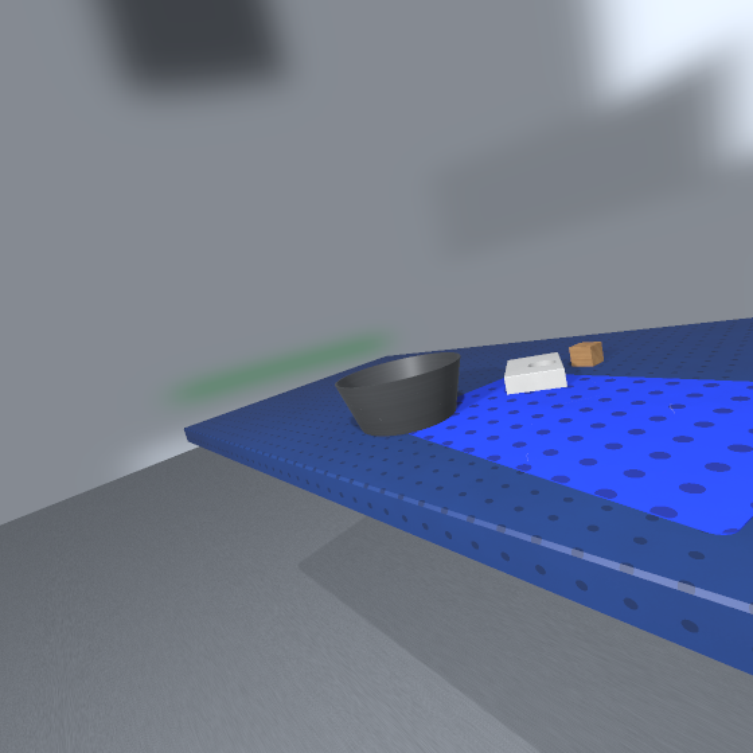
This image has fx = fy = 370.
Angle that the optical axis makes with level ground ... 9°
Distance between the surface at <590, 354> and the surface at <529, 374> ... 99 millimetres
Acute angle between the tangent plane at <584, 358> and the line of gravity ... 1°
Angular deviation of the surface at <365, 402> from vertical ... 16°
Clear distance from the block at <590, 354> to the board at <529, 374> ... 13 millimetres
